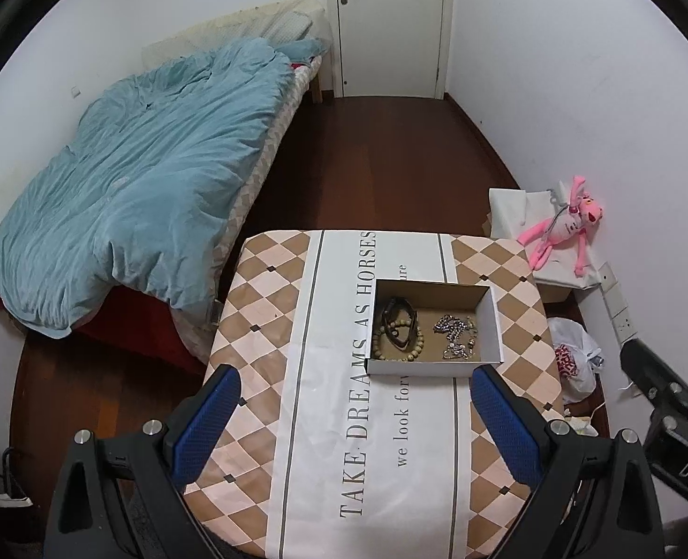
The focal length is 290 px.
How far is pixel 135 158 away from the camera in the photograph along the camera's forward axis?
2.202 feet

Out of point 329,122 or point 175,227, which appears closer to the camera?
point 175,227

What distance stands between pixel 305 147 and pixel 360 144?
0.328m

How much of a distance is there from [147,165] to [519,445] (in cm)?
90.7

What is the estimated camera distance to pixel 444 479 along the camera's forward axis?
296 mm

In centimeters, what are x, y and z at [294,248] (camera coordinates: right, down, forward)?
(-9.3, -5.9, 53.5)

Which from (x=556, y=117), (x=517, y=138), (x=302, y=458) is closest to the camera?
(x=302, y=458)

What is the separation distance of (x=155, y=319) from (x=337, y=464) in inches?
17.98

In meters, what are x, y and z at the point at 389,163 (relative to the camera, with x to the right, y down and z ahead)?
(0.237, -0.617, 1.438)

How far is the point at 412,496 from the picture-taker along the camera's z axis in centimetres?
28.8

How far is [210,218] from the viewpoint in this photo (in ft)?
1.651

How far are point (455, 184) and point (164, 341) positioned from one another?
1.388 meters

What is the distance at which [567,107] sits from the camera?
67.6 cm

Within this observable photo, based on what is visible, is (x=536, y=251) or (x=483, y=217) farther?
(x=483, y=217)

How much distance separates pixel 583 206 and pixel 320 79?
2.056 metres

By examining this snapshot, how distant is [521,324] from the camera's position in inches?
16.34

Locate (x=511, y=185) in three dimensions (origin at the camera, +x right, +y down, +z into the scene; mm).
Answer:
(866, -496, 1258)

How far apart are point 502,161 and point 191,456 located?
1.711 m

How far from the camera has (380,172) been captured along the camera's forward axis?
4.565 ft

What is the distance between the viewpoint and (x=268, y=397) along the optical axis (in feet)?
1.242

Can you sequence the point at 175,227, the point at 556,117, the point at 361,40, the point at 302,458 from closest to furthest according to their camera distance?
1. the point at 302,458
2. the point at 175,227
3. the point at 556,117
4. the point at 361,40

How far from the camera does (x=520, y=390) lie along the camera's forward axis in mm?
353

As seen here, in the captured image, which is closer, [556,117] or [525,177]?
[556,117]
